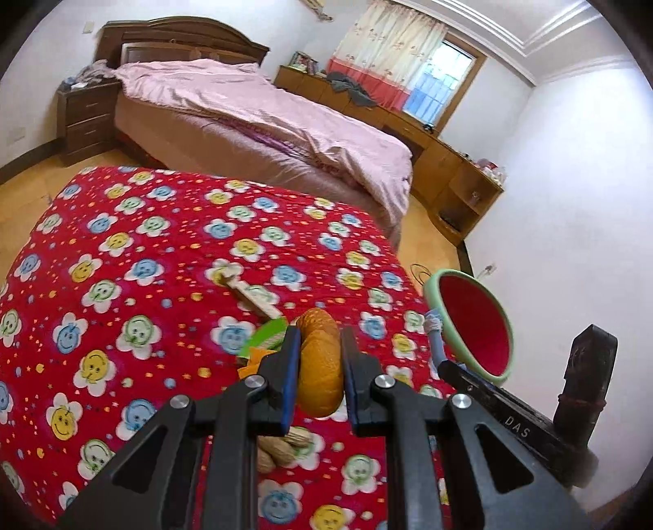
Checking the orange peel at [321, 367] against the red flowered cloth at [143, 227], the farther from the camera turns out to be the red flowered cloth.
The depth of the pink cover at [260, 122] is 88 cm.
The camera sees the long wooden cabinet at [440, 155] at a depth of 254 cm.
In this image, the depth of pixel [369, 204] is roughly 85 cm.
